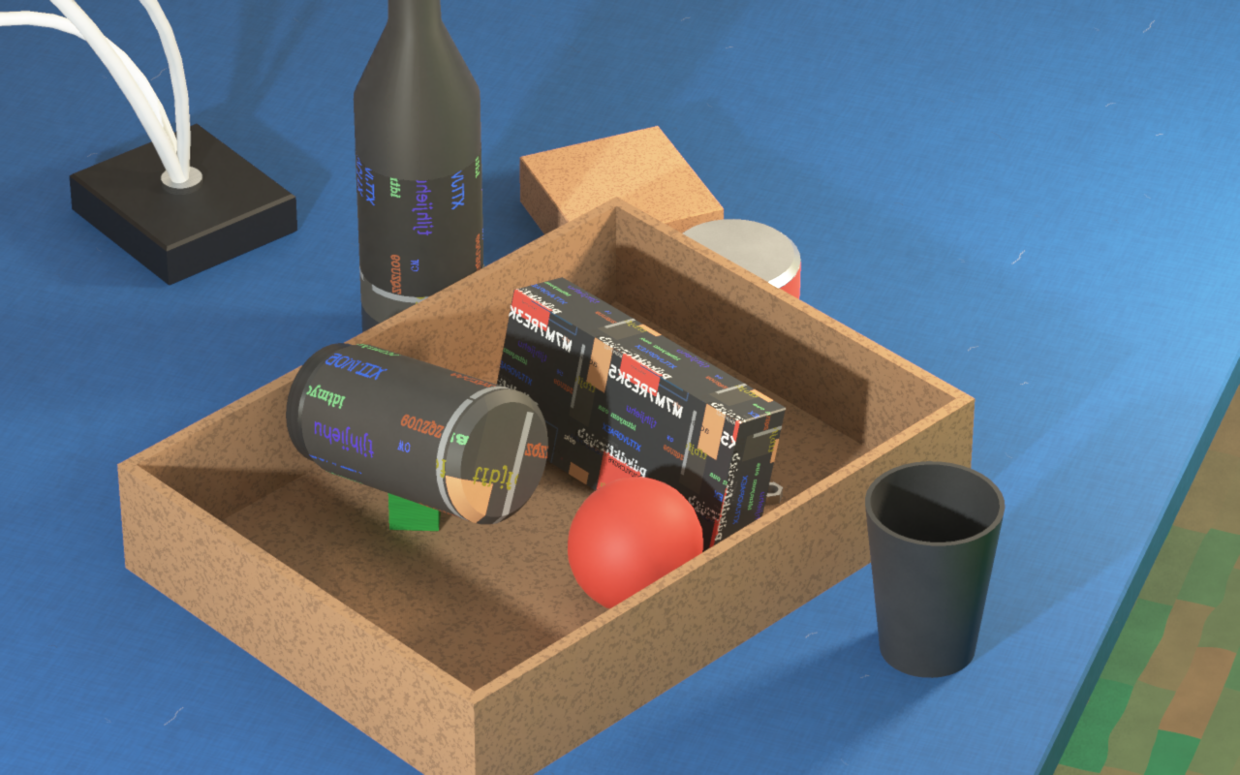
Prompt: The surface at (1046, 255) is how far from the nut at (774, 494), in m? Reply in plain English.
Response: Around 0.32 meters, point to point.

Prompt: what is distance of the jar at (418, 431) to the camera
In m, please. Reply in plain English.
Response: The jar at (418, 431) sits about 2.59 meters away.

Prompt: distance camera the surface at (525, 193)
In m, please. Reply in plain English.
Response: 2.97 meters, roughly.

